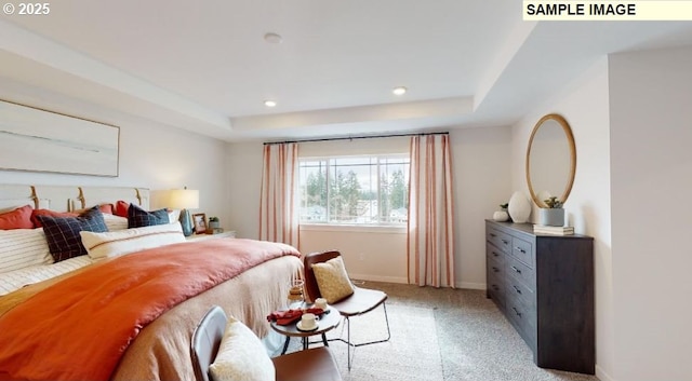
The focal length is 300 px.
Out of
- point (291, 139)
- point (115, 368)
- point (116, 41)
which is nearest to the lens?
point (115, 368)

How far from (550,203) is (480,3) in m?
1.70

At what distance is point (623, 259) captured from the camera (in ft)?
6.35

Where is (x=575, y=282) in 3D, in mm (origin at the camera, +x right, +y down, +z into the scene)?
(1687, 675, 2184)

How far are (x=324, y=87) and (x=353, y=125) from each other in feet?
2.89

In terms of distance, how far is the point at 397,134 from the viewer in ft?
14.3

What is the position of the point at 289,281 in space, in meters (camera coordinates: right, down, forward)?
(-0.49, 0.79, 2.57)

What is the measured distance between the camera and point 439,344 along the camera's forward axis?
2.57 m

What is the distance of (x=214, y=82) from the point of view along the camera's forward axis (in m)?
2.94

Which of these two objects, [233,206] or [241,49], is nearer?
[241,49]

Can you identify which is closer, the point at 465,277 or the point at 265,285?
the point at 265,285

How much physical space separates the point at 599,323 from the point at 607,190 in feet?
3.10

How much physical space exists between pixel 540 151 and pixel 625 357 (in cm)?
186

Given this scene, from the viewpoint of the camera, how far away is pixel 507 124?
3945 mm

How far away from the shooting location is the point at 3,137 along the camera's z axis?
7.87ft

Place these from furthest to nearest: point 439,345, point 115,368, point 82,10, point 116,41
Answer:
point 439,345 > point 116,41 > point 82,10 > point 115,368

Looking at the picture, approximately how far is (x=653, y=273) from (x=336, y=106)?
316 centimetres

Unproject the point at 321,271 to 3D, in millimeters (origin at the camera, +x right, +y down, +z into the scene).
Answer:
(-206, 686, 2516)

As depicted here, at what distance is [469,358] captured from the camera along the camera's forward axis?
235 cm

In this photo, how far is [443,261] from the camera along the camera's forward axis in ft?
13.5

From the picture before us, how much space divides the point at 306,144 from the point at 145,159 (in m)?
2.16

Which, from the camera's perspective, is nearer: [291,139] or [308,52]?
[308,52]

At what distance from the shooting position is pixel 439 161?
4.13 metres
